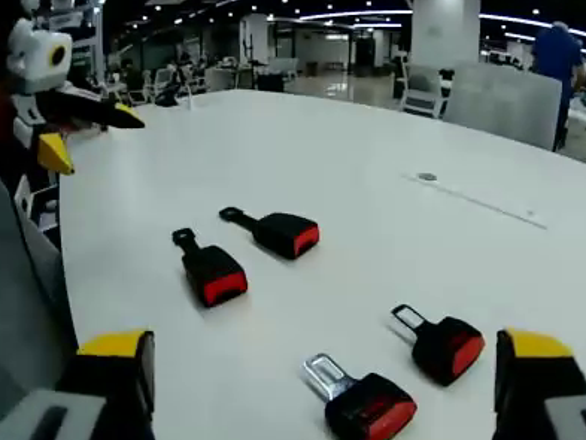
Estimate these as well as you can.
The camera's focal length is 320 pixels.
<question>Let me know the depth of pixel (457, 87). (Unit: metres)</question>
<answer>Around 1.043 m.</answer>
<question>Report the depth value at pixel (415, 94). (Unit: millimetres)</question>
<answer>2750 mm from the camera.</answer>
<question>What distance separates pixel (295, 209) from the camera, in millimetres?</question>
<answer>457 mm, roughly.</answer>
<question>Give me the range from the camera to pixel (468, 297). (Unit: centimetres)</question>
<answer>28.2 cm or so.</answer>
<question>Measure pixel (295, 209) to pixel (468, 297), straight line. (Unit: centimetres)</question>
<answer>Best guess: 26.6 cm.</answer>
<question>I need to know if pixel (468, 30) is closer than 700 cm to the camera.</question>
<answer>Yes</answer>
